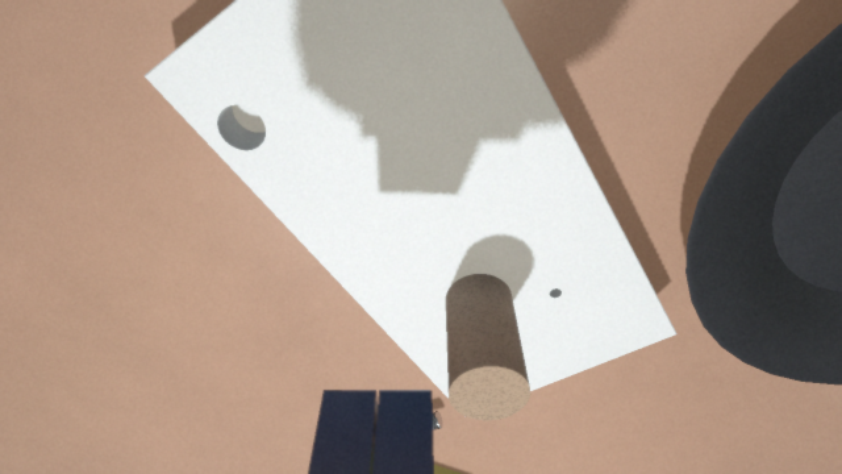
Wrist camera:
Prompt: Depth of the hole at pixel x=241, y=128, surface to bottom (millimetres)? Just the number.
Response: 16

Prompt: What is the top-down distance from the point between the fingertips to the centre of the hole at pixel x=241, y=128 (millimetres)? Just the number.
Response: 71

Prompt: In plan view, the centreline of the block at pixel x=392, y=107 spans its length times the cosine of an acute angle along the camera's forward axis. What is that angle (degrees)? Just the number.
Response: 35

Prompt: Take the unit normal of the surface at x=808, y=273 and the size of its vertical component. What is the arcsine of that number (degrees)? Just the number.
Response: 90

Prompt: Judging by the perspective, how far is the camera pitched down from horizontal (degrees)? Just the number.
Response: 56

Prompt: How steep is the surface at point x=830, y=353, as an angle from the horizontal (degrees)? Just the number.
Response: 26

